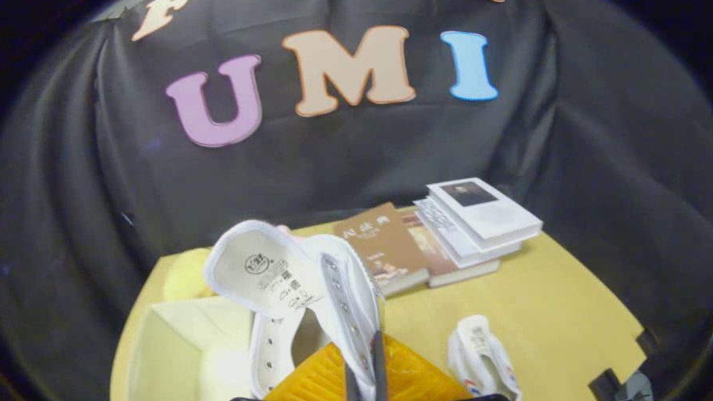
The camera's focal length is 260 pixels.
Camera-to-surface at column 185, row 353 range, in m? Answer: Looks like 0.302 m.
In this image, which is closer: the surface at column 251, row 160 or the pale yellow storage box? Answer: The closer one is the pale yellow storage box.
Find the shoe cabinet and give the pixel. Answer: This photo doesn't show any shoe cabinet.
Depth of the surface at column 532, row 159 from the viewer, in m? Answer: 0.752 m.
Which object, the wooden table at column 553, row 314 or the surface at column 192, row 168, has more distance to the camera? Answer: The surface at column 192, row 168 is deeper.
